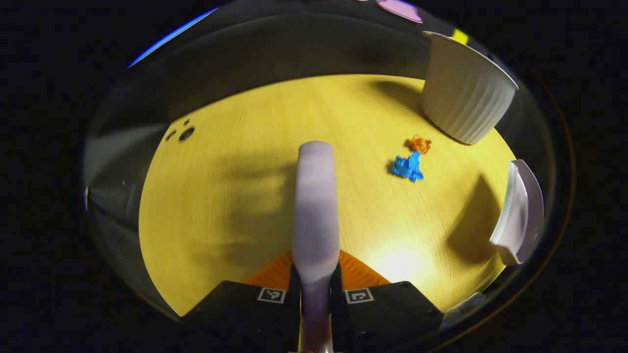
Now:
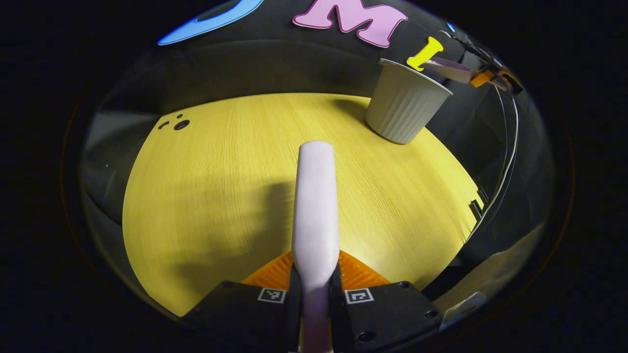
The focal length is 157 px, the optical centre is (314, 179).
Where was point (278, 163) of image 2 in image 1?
hidden
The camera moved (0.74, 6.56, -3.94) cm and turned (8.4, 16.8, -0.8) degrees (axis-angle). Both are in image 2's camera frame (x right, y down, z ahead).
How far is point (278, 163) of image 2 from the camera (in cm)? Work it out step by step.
Match in image 1: hidden, so can't triangulate
Depth by eye ≈ 26.0 cm
